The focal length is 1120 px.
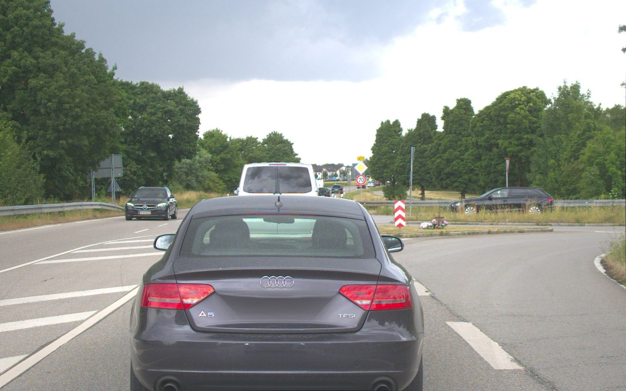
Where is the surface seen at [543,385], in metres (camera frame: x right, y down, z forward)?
(1.75, 1.45, 8.41)

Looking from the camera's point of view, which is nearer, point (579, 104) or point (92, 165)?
point (92, 165)

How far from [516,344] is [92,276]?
9.28 metres

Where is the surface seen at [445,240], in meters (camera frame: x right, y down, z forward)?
(3.55, 1.28, 29.56)

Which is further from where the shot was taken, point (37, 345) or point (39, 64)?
point (39, 64)

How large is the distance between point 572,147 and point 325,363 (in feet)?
239

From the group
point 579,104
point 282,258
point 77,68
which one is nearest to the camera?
point 282,258

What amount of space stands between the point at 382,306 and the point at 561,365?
373cm

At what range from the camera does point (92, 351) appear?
9.99 m

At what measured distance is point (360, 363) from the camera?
6.07 m

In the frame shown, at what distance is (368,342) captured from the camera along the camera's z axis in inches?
240

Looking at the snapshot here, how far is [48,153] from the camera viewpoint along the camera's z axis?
50846 millimetres

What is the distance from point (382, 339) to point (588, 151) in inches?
2514

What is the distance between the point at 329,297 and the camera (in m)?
6.17

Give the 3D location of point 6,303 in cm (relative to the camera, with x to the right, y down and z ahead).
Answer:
(-377, 138, 1381)

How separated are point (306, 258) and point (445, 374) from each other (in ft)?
8.51

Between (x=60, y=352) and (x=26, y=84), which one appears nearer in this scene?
(x=60, y=352)

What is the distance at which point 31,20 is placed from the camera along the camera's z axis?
57524 mm

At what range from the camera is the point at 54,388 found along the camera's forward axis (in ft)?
26.6

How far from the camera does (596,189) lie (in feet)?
186

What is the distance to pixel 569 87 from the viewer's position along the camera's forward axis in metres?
77.8

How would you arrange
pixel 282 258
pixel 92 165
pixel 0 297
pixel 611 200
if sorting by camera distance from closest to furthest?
pixel 282 258
pixel 0 297
pixel 611 200
pixel 92 165

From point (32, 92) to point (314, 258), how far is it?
52.0 m
